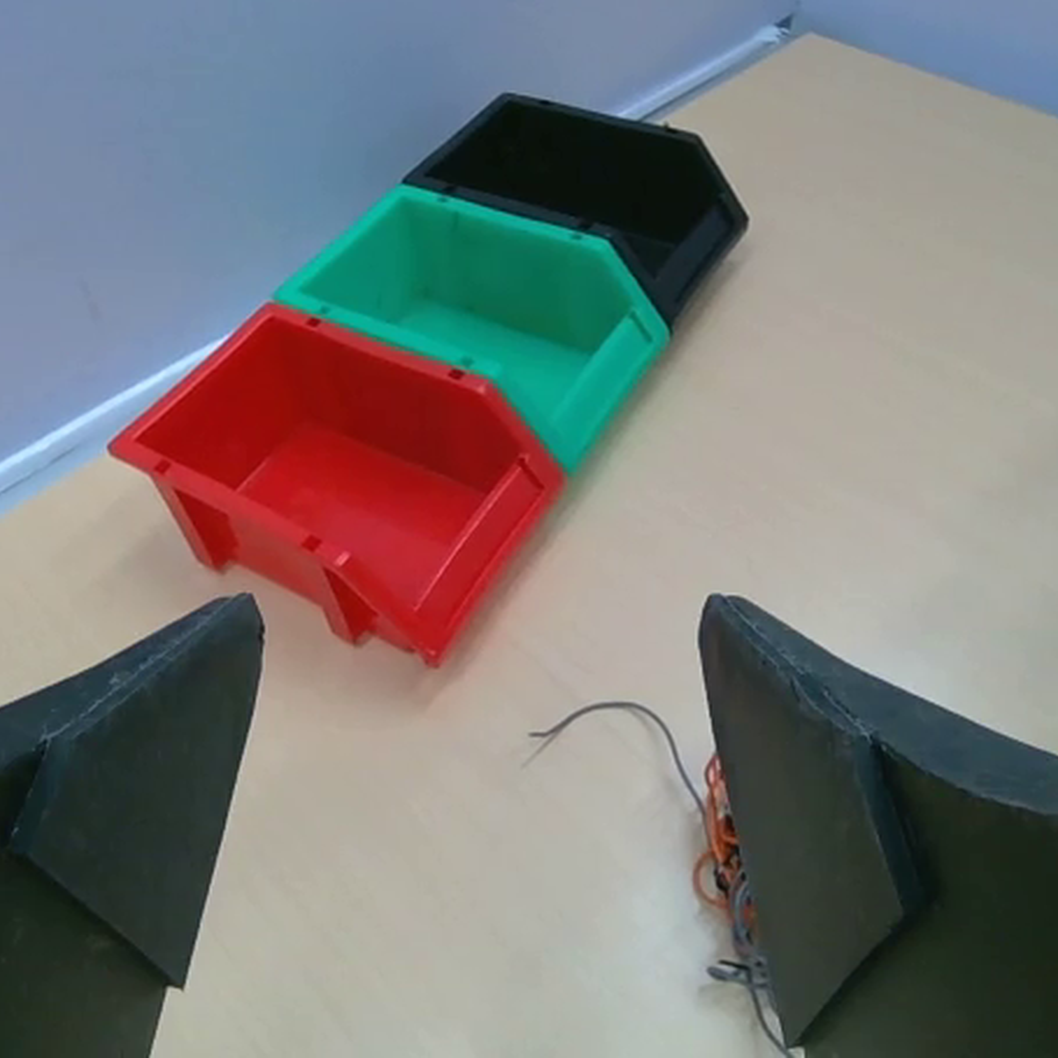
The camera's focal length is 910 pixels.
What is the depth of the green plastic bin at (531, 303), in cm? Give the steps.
Actual size ~ 18.2 cm
Edges: (359, 221), (634, 382)
Apparent size = sqrt((634 - 359)**2 + (382 - 221)**2) = 319 px
Depth = focal length * actual size / apparent size = 910 * 18.2 / 319 = 51.9 cm
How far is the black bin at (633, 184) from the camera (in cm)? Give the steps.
Actual size ~ 18.2 cm
Edges: (474, 116), (723, 253)
Apparent size = sqrt((723 - 474)**2 + (253 - 116)**2) = 284 px
Depth = focal length * actual size / apparent size = 910 * 18.2 / 284 = 58.3 cm
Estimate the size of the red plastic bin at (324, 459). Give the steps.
Actual size ~ 18.1 cm
Edges: (181, 383), (507, 558)
Apparent size = sqrt((507 - 181)**2 + (558 - 383)**2) = 370 px
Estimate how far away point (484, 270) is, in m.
0.543
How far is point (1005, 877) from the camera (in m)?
0.058
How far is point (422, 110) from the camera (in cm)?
60.2
